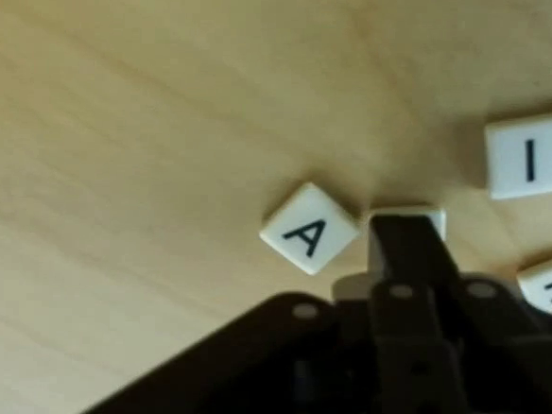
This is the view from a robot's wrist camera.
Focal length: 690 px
Question: Is the camera more than 20 centimeters away from the block @ (437, 219)? Answer in JSON.
Answer: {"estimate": false}

Question: How far back from the lens is the point at (366, 38)? Use centimeters. No need to be exact. Answer in JSON.
Answer: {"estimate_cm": 15}

Question: Quick one: the point at (312, 401) or the point at (204, 115), which is farther out from the camera? Answer in JSON.
Answer: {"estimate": "point at (204, 115)"}

Question: Which is closer to where the photo was taken from, the point at (338, 126) or the point at (485, 335)? Answer in JSON.
Answer: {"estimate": "point at (485, 335)"}

Question: What's the distance to the point at (53, 78) from the camera position? Use centimeters. No need to be exact. Answer in JSON.
Answer: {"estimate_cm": 16}

Question: I'd like to know the distance between the block @ (437, 219) and the point at (485, 335). Use centimeters. No need to be exact. Answer in JSON.
Answer: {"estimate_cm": 6}

